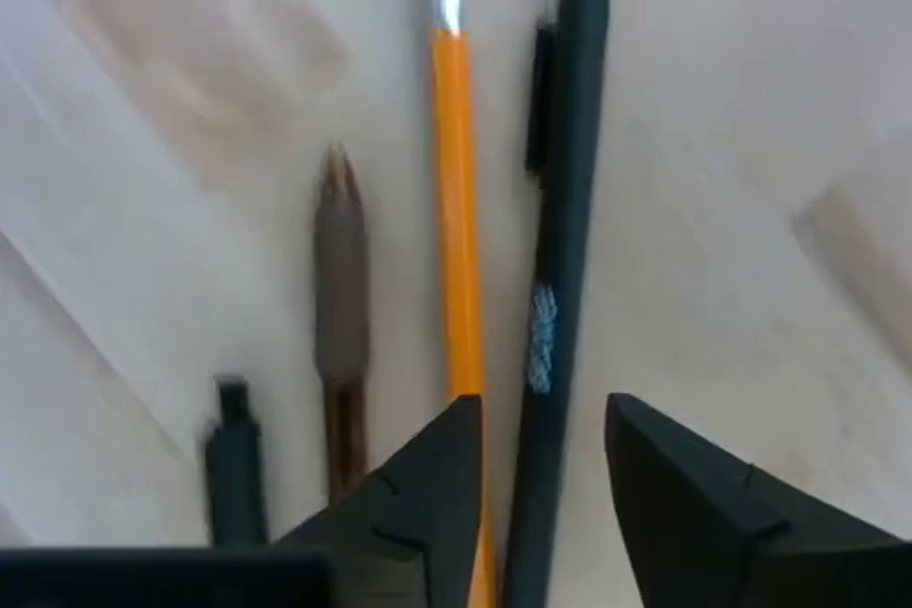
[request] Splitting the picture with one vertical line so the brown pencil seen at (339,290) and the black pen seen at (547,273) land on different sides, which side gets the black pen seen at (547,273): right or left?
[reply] right
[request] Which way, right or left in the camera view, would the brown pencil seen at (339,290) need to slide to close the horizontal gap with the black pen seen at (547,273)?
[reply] right
